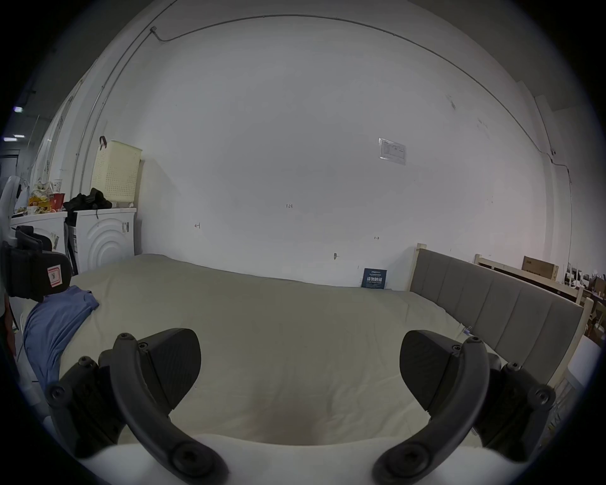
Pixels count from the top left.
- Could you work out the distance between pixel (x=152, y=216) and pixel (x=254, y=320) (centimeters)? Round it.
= 126
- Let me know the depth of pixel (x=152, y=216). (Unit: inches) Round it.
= 44
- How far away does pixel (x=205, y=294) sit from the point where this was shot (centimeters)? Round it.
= 72
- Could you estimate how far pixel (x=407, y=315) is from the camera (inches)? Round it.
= 28
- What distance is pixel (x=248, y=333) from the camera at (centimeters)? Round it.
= 52
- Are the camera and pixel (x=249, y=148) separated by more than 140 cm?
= no
